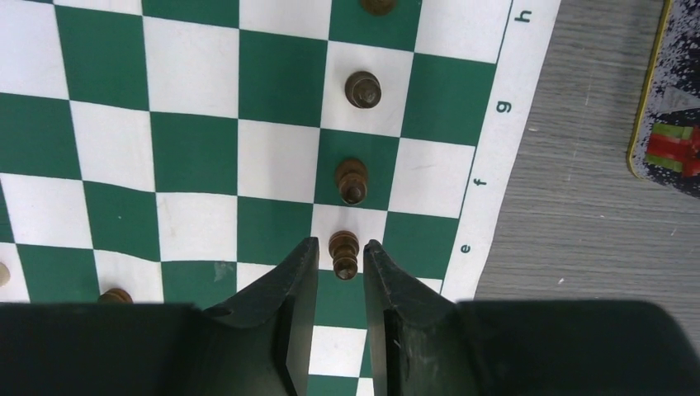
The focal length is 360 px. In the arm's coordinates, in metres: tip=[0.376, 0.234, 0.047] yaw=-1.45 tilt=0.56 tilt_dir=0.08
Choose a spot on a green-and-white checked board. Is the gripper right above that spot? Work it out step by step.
Green-and-white checked board: at (183, 125)
Spot straight below the gripper: (337, 219)
Offset right in the picture ≈ -0.069 m
Offset up in the picture ≈ 0.047 m
Picture right, in the arm's axes = (cos(yaw), sin(yaw)) = (cos(-1.45), sin(-1.45)) = (0.121, -0.993)
Picture up, in the arm's axes = (-sin(yaw), cos(yaw)) = (0.993, 0.121)
Move = offset right × picture right + offset up × picture up = -0.069 × (0.121, -0.993) + 0.047 × (0.993, 0.121) = (0.038, 0.074) m
Target = tip + move = (0.376, 0.234) + (0.038, 0.074) = (0.414, 0.308) m
Distance to move = √(0.038² + 0.074²) = 0.083 m
Lined up (within 0.02 m)? 0.083 ≥ 0.02, so no
